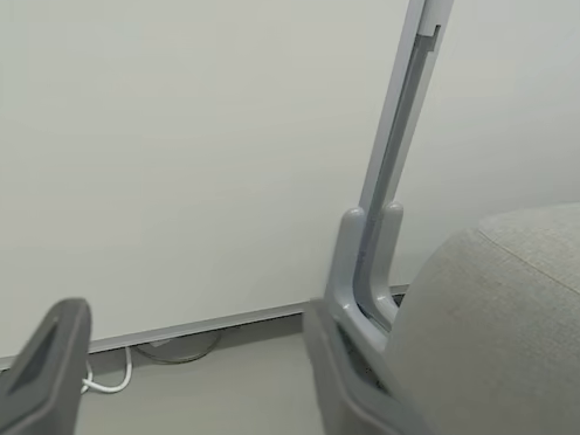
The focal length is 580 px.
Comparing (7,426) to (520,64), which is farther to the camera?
(520,64)

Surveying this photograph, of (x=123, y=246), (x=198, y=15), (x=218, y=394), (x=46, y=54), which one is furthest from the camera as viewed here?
(x=218, y=394)

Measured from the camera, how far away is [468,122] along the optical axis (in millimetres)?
925

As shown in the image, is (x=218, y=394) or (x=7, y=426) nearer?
(x=7, y=426)

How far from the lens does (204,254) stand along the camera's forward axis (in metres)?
0.77

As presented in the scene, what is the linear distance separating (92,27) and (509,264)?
0.48 meters

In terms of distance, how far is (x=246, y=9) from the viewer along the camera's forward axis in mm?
658

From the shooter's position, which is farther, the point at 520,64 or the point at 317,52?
the point at 520,64

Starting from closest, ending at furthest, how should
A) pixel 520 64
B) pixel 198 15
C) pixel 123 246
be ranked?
pixel 198 15 < pixel 123 246 < pixel 520 64

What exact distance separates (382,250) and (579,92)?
0.43 meters

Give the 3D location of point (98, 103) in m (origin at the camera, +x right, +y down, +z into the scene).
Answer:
(-0.206, -0.123, 0.610)

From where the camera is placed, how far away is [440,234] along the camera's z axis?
1005 mm

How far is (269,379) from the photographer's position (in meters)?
0.85

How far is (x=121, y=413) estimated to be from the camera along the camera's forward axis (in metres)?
0.73

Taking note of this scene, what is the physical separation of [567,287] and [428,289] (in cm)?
15.5

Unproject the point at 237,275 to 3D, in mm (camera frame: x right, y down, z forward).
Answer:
(-76, 84, 816)

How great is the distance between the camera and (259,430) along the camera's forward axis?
748mm

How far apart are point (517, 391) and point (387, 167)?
414 millimetres

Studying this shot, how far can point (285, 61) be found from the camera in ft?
2.34

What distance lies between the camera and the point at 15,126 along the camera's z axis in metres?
0.57

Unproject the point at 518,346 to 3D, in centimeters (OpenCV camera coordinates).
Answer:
(20.9, 12.0, 54.6)

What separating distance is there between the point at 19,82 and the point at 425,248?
69.6cm

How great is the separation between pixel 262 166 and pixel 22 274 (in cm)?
33.0
